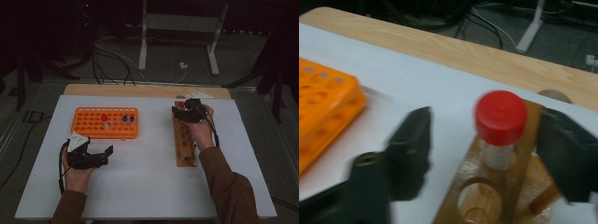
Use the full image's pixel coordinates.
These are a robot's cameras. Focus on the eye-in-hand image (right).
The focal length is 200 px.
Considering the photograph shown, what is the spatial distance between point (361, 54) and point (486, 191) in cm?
28.3

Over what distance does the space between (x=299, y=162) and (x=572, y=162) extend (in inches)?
8.82

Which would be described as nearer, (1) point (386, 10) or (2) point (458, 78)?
(2) point (458, 78)

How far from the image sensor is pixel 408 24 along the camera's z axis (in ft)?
4.75

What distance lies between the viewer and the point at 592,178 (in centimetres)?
6.4

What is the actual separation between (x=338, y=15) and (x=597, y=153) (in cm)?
54.2

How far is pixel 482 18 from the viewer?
160.2 cm

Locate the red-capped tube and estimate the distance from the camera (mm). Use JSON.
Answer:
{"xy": [500, 126], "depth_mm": 79}

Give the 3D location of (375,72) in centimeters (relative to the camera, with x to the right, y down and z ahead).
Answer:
(-10.5, -5.7, 30.2)

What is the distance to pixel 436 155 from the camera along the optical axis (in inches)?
8.35

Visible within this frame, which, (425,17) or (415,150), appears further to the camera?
(425,17)

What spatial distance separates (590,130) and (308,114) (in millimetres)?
288

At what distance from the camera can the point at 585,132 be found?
0.07 m

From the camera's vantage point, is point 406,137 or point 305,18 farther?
point 305,18

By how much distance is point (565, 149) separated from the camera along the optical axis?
7.0cm

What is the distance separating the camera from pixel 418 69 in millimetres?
299

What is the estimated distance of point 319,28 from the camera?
430 millimetres

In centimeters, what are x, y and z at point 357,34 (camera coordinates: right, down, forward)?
(-17.5, -14.9, 40.5)
